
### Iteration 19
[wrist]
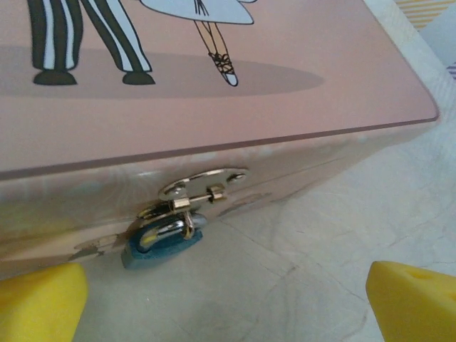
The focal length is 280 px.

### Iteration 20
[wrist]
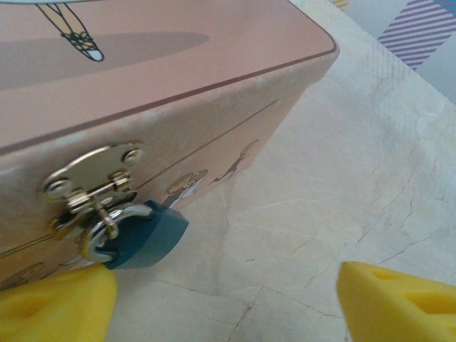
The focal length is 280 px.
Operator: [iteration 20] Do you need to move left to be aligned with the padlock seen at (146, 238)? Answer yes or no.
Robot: Yes.

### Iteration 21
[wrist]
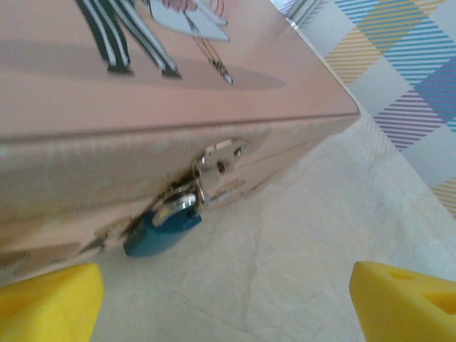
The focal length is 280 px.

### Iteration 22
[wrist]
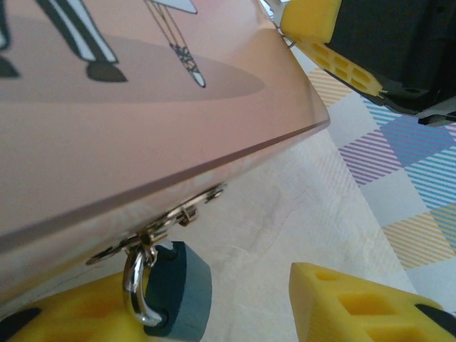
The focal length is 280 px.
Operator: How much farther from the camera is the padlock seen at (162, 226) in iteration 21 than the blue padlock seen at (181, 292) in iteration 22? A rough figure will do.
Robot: 3 cm.
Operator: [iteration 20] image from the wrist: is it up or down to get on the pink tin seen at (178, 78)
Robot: Up.
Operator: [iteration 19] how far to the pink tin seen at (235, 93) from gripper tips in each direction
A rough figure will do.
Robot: 0 cm to the right, 6 cm up, 0 cm forward.
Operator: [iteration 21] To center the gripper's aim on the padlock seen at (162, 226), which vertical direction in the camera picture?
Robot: Up.
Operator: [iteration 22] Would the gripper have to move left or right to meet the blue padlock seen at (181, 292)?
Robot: Left.
